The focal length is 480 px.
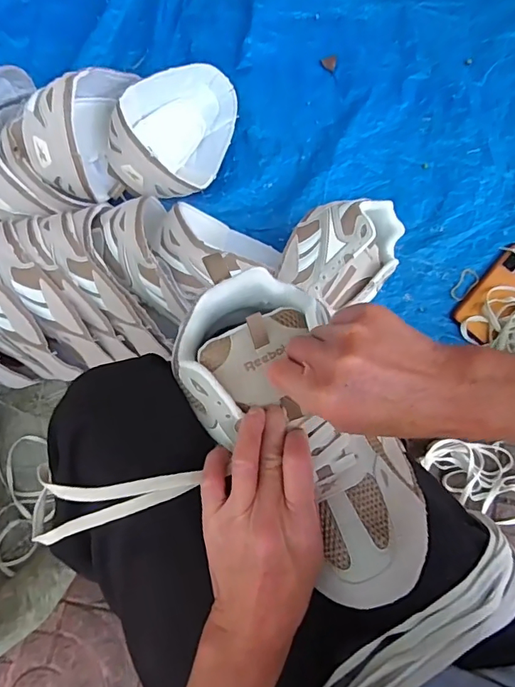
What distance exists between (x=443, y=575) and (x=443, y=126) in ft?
2.308

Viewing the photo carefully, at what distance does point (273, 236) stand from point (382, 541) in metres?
0.536

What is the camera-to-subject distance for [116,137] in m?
0.667

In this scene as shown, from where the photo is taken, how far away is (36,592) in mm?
559

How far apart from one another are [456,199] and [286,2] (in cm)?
45.2

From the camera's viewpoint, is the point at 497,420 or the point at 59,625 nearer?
the point at 497,420

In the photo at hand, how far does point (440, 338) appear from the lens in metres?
0.738

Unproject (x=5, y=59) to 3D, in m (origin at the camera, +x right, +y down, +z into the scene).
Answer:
(-0.430, -0.484, 0.806)

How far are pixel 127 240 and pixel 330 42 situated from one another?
527 mm

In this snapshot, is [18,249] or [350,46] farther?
[350,46]

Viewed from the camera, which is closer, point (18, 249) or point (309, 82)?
point (18, 249)

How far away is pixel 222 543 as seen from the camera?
0.294m

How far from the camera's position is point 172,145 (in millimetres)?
762

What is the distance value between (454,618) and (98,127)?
0.724 m

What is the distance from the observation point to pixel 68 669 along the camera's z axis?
26.39 inches

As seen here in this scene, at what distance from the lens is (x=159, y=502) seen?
307 millimetres

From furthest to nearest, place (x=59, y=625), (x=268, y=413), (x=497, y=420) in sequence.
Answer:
(x=59, y=625)
(x=268, y=413)
(x=497, y=420)

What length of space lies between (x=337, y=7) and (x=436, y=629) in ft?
3.034

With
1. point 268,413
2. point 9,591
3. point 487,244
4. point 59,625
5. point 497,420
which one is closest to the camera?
point 497,420

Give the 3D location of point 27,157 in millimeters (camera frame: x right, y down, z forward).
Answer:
(-299, -243, 619)

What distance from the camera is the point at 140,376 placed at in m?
0.344

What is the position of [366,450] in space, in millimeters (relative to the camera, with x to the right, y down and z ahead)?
(76, 75, 337)

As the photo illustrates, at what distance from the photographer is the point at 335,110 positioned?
0.797 m
